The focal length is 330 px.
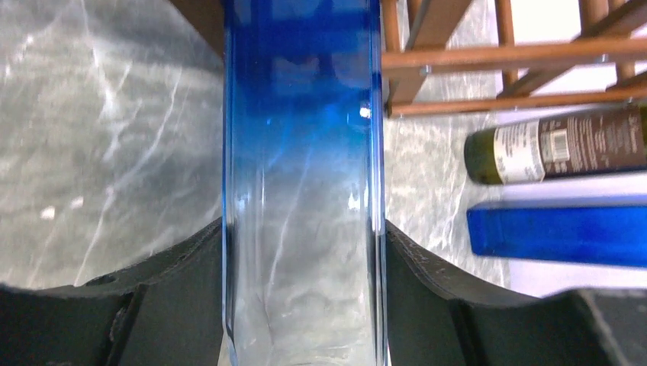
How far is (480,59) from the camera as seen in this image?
0.185 meters

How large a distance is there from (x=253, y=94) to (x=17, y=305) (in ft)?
0.315

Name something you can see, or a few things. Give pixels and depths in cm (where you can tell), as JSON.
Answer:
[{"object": "brown wooden lattice wine rack", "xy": [503, 56], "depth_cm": 18.5}, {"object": "blue glass wine bottle", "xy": [301, 137]}]

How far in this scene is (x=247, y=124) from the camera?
122 mm

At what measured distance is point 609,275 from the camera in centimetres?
44.8

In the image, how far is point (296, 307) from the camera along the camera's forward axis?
115mm

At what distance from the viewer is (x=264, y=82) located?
123mm

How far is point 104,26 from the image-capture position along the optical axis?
157mm

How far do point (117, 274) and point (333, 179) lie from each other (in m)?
0.071

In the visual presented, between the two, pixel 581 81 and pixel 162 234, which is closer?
pixel 162 234

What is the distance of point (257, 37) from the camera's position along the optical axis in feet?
0.411

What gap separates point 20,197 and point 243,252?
0.321 feet

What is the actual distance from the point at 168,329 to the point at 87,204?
0.337 ft

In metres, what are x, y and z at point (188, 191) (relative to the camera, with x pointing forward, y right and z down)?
(0.178, -0.073, 0.004)

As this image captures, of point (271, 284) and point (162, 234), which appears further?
point (162, 234)

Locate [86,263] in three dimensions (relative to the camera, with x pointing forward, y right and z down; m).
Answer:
(0.144, -0.105, 0.035)

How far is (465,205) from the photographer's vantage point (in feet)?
1.321

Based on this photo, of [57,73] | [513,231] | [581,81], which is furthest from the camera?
[581,81]
